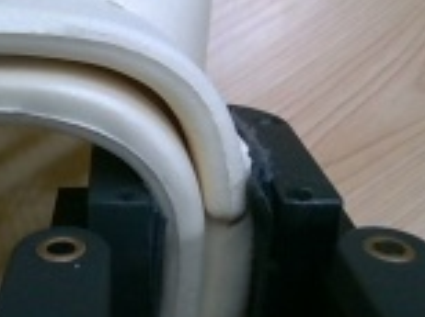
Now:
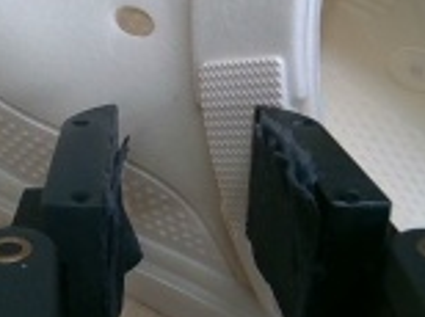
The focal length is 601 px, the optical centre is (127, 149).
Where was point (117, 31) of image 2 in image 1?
out of view
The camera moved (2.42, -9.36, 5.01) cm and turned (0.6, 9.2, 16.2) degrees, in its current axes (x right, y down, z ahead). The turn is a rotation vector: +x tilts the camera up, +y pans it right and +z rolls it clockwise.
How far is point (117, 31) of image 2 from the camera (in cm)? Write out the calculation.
Same point in image 1: out of view, so can't triangulate
Depth by eye ≈ 12.3 cm
